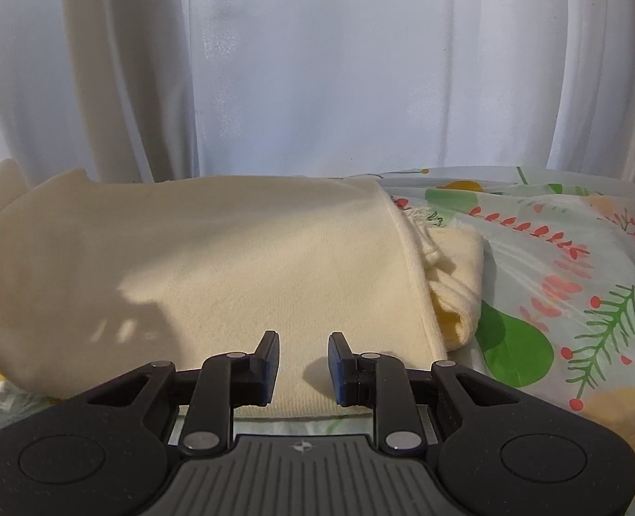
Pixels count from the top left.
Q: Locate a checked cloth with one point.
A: I can't answer that: there isn't a checked cloth in the photo.
Q: Which is further into the scene, the cream knitted garment at pixel (x=206, y=260) or the surface at (x=307, y=128)? Tell me briefly.
A: The surface at (x=307, y=128) is further.
